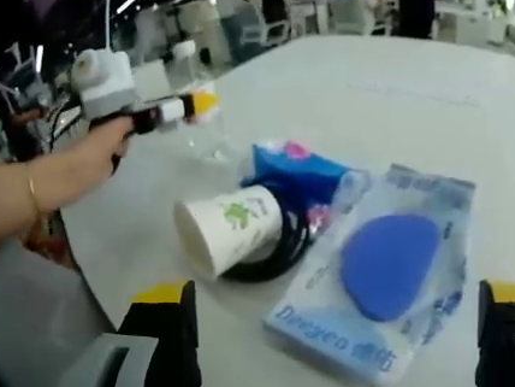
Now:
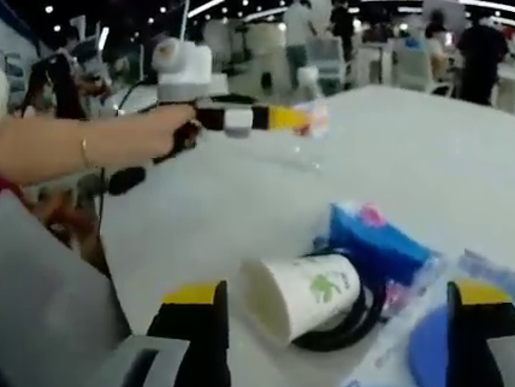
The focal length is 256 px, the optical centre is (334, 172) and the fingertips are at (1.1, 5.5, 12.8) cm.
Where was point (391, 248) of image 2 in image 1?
[310, 172]
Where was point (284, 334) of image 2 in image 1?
[211, 269]
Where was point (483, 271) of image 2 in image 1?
[412, 183]
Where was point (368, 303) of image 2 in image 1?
[294, 227]
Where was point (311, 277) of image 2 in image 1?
[225, 207]
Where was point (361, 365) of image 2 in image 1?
[291, 289]
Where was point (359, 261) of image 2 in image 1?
[282, 190]
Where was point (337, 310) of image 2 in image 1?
[261, 238]
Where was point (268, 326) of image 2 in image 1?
[200, 263]
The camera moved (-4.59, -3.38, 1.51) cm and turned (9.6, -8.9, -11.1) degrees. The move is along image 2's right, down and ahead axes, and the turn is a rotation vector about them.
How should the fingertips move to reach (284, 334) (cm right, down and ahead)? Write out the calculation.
In image 1: (211, 269)
Lens distortion: too large to triangulate
Depth by eye ≈ 15.3 cm
Right of the camera ≈ -3.6 cm
Down from the camera ≈ 11.5 cm
From the fingertips = (right, down, depth) − fingertips = (-3.6, 11.5, 15.3) − (1.1, 5.5, 12.8) = (-4.7, 6.0, 2.5) cm
Is that point where the fingertips would close? no
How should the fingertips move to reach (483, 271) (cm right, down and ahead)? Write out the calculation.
In image 1: (412, 183)
Lens distortion: too large to triangulate
Depth by eye ≈ 22.5 cm
Right of the camera ≈ 15.9 cm
Down from the camera ≈ 10.6 cm
From the fingertips = (right, down, depth) − fingertips = (15.9, 10.6, 22.5) − (1.1, 5.5, 12.8) = (14.8, 5.1, 9.7) cm
Is that point where the fingertips would close? no
